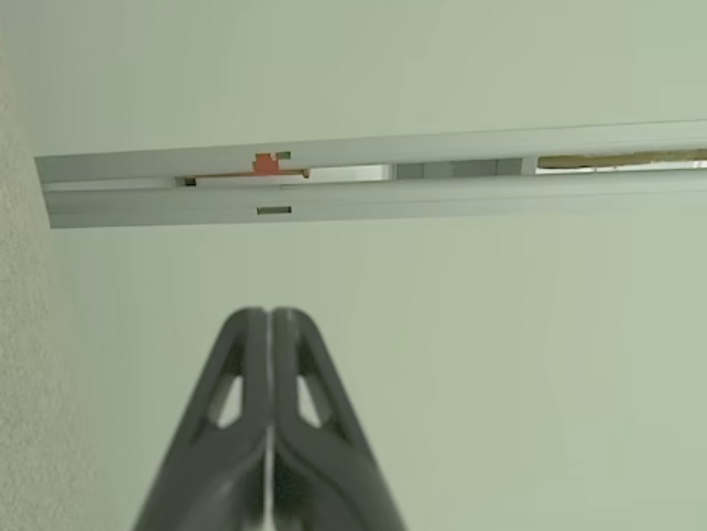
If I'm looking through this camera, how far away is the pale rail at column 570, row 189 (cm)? 75.8 cm
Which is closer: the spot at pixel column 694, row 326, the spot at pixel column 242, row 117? the spot at pixel column 242, row 117
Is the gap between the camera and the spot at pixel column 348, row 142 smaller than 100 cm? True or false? true
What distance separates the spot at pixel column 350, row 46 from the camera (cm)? 69.5 cm
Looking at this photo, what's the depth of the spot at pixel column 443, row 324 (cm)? 82.5 cm
